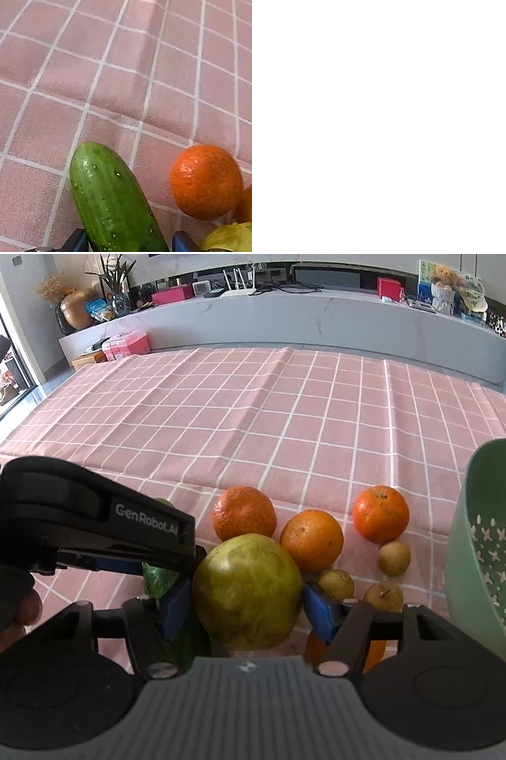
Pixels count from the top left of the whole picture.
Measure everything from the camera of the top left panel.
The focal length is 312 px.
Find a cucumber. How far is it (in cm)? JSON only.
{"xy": [122, 227], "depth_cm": 13.9}
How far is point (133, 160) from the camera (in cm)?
20.2
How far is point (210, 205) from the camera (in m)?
0.179
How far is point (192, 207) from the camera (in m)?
0.182
